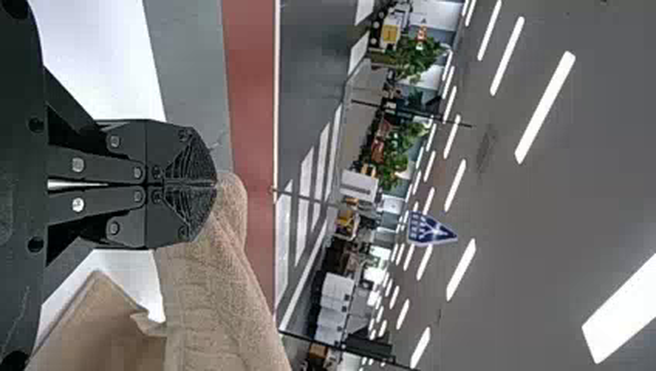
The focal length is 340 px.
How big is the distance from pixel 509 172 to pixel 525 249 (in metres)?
1.273

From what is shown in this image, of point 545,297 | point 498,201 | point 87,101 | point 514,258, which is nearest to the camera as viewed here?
point 87,101

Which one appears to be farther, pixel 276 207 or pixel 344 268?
pixel 344 268

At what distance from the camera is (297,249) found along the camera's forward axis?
19.427 feet

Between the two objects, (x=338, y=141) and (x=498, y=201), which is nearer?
(x=498, y=201)

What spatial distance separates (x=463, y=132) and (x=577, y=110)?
4746 mm

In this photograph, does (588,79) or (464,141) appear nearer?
(588,79)

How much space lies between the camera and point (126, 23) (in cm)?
45.3

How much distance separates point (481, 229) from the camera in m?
4.799

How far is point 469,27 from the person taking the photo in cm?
1040.4

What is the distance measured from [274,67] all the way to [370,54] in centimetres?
582.8

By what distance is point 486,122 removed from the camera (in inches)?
232.15

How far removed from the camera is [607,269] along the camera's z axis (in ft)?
7.061

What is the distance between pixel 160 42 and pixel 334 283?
763.8 centimetres

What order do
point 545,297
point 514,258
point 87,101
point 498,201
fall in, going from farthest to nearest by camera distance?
point 498,201 > point 514,258 > point 545,297 > point 87,101

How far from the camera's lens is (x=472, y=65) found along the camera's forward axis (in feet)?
27.210

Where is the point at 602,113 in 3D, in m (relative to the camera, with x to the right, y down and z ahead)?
(2.134, -0.549, 2.578)

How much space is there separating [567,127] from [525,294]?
1.607 m

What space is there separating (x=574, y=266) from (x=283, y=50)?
3.030 m

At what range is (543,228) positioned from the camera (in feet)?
10.065

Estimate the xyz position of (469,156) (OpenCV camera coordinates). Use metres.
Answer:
(2.754, -0.530, 6.512)

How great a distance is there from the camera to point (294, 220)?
5.152 meters

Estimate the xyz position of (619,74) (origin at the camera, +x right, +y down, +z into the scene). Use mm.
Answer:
(2188, -820, 2491)
